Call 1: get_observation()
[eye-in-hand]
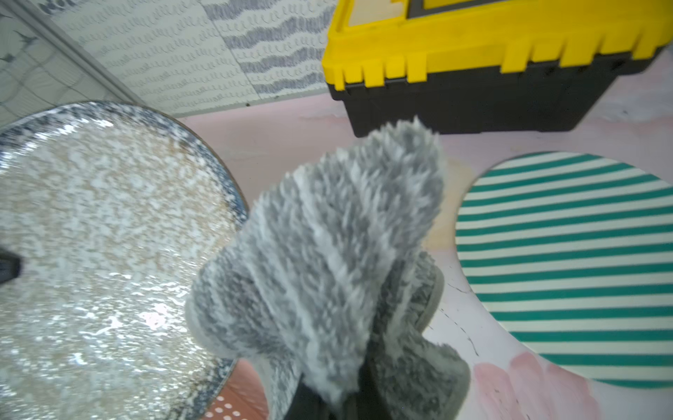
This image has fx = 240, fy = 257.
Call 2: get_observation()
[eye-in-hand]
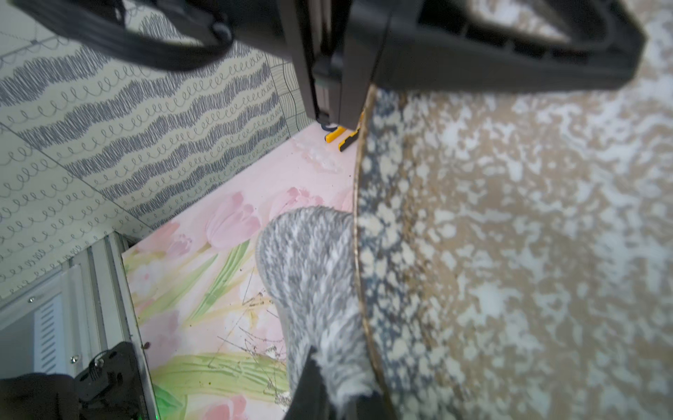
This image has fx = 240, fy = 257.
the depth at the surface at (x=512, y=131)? 77 mm, roughly.
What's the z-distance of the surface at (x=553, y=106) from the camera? The surface at (x=553, y=106) sits about 75 mm away.
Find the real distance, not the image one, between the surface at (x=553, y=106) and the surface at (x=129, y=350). approx 459 mm
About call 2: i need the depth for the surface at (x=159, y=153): The camera is 410 mm from the surface at (x=159, y=153).
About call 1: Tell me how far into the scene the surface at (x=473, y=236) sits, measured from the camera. Maybe 319 mm.
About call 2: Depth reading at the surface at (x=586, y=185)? Depth: 74 mm.
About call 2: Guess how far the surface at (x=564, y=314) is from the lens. About 72 mm.
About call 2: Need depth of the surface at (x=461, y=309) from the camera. Around 74 mm.
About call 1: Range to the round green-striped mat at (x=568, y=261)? 277 mm, roughly.
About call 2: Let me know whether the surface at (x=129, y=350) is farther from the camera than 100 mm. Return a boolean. True
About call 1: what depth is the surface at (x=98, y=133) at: That's 180 mm.
